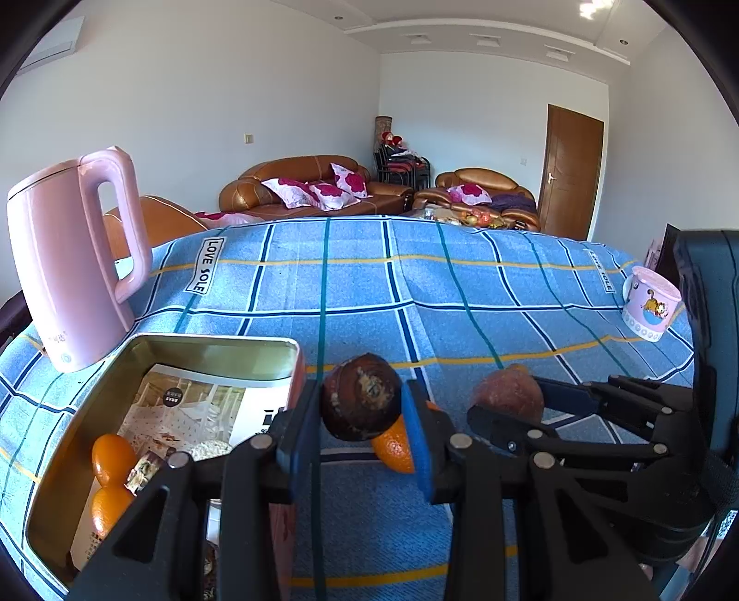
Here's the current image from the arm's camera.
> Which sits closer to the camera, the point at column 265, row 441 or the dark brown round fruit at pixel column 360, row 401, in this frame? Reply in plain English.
The point at column 265, row 441 is closest.
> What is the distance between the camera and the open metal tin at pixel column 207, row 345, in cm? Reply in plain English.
The open metal tin at pixel column 207, row 345 sits about 18.5 centimeters away.
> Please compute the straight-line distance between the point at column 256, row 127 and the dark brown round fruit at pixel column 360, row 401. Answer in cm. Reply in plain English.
Around 291.8 centimeters.
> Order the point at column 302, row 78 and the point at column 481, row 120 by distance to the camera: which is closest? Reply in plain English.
Going with the point at column 302, row 78.
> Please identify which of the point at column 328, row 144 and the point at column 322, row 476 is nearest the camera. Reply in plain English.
The point at column 322, row 476 is the nearer one.
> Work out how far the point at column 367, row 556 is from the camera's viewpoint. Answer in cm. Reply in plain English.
The depth is 10.4 centimeters.
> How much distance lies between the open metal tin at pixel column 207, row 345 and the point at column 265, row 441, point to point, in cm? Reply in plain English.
13.8 centimeters or so.
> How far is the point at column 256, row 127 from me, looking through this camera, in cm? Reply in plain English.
214.0 centimeters, roughly.
